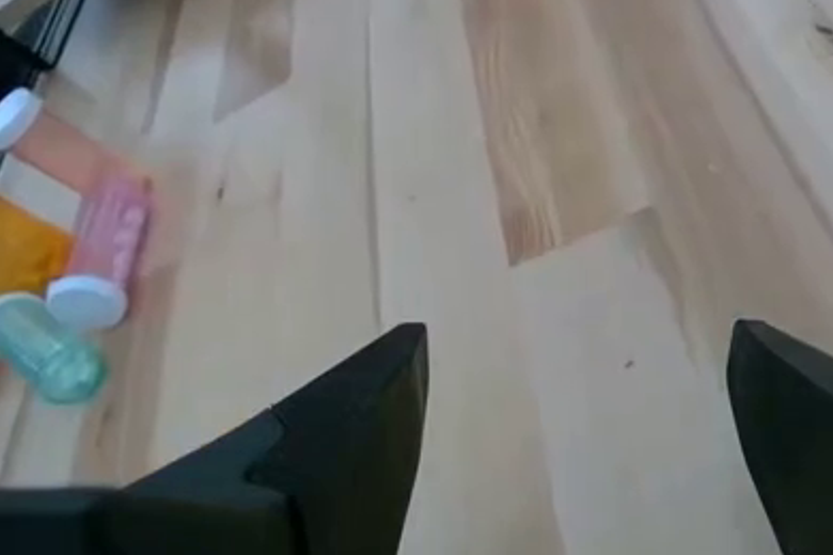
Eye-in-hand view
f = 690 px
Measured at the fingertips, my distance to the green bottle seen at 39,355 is 23.7 centimetres.
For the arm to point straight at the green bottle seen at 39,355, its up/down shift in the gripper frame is 7.5 centimetres down.
